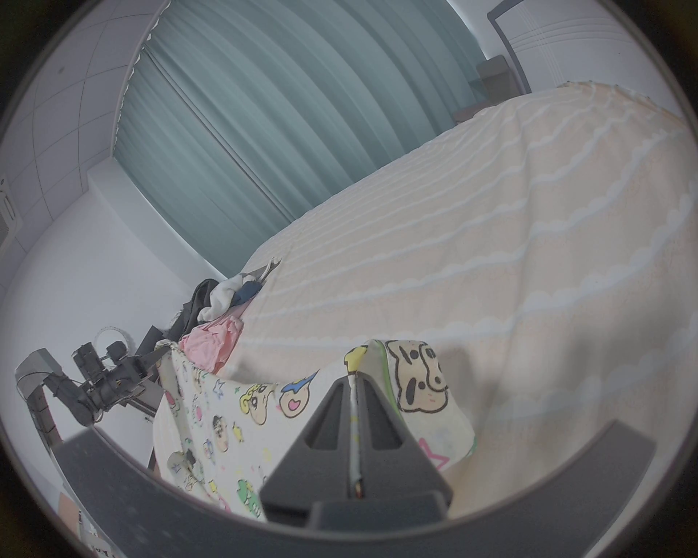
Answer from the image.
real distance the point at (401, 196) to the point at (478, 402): 45.7 centimetres
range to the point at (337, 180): 122.0 centimetres
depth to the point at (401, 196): 44.8 centimetres
